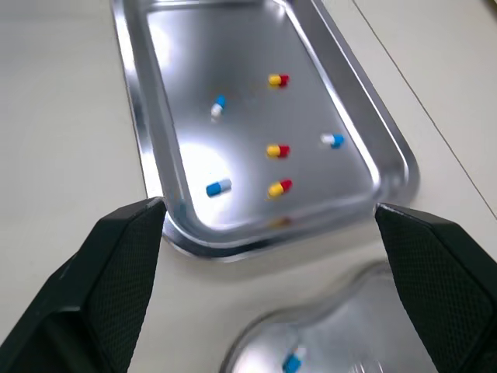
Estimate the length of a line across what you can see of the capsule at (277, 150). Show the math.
Actual size ≈ 1.9 cm
Edge pixels: (266, 150), (289, 150)
Apparent size = 289 - 266 = 23 px
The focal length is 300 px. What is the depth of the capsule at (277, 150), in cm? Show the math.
Distance from the camera = focal length · actual size / apparent size = 300 · 1.9 / 23 = 24.8 cm
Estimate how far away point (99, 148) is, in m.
0.232
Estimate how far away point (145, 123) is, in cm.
22.1
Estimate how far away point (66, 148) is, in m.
0.228
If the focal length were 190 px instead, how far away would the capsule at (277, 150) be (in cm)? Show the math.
Distance from the camera = focal length · actual size / apparent size = 190 · 1.9 / 23 = 15.7 cm
